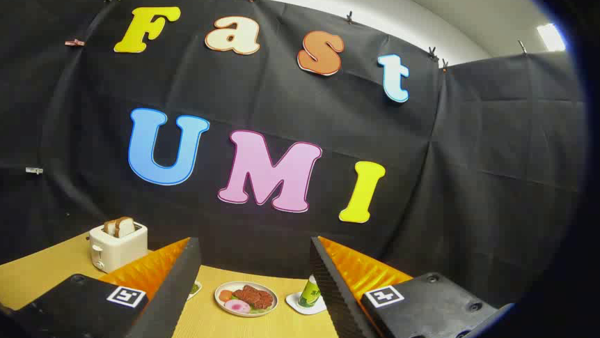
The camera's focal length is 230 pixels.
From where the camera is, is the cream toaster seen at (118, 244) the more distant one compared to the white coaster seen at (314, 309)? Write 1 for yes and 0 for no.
0
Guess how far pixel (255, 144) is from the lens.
about 0.831 m
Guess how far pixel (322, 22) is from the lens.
about 0.832 m
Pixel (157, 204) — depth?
about 0.777 m
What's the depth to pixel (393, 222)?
about 0.996 m
